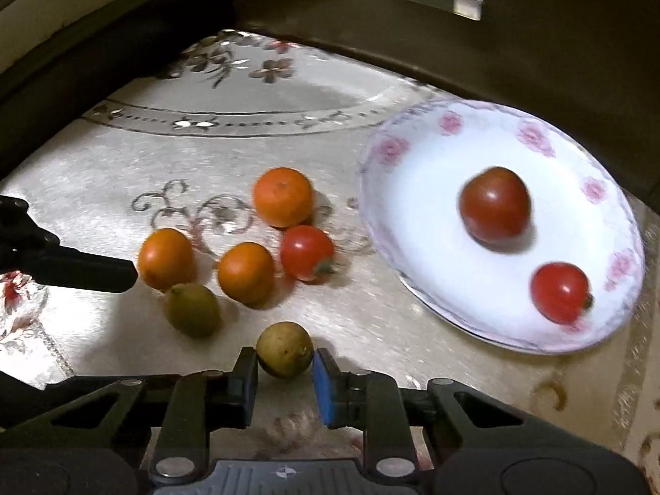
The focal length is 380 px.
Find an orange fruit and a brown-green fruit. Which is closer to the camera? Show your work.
Orange fruit: pixel (281, 193), depth ≈ 20.4 cm
Brown-green fruit: pixel (284, 347), depth ≈ 14.0 cm
Depths: 14.0 < 20.4
Answer: brown-green fruit
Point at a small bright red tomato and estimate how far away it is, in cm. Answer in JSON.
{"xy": [559, 285], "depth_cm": 14.5}
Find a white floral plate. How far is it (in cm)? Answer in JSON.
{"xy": [416, 164], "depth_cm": 22.3}
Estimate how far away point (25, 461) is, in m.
0.045
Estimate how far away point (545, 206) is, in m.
0.200
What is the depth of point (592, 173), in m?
0.184
